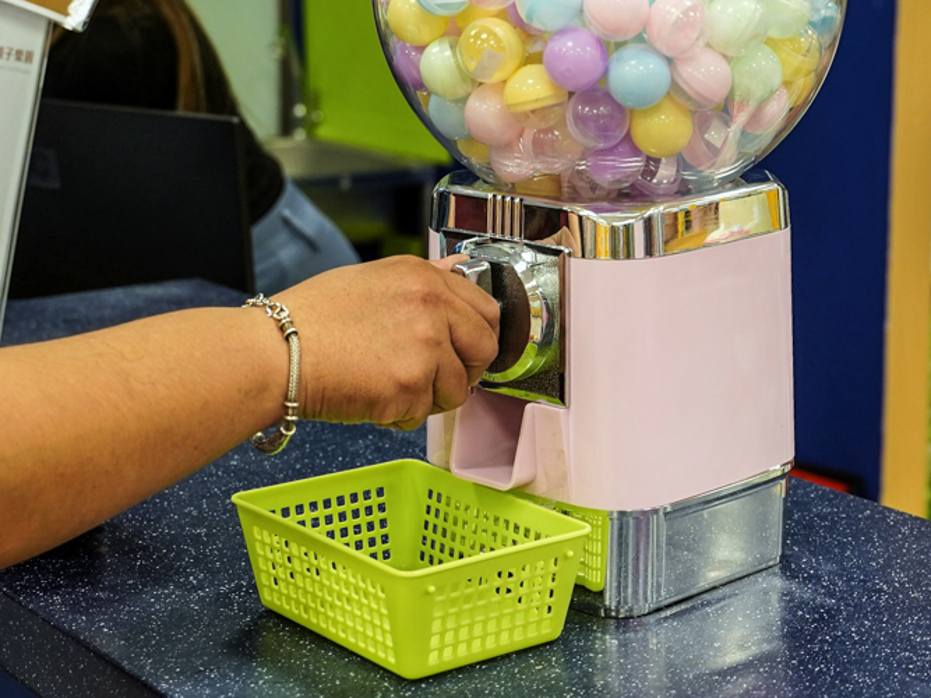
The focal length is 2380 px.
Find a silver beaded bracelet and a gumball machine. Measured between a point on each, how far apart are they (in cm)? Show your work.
Silver beaded bracelet: pixel (295, 365), depth ≈ 106.4 cm
Gumball machine: pixel (616, 119), depth ≈ 109.9 cm
Gap across the image ≈ 18.2 cm
Depth gap = 109.9 - 106.4 = 3.5 cm
Total distance = sqrt(gap across the image^2 + depth gap^2) = sqrt(18.2^2 + 3.5^2) = 18.5 cm
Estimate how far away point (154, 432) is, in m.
1.027
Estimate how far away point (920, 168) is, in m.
2.285
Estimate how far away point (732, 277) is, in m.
1.135
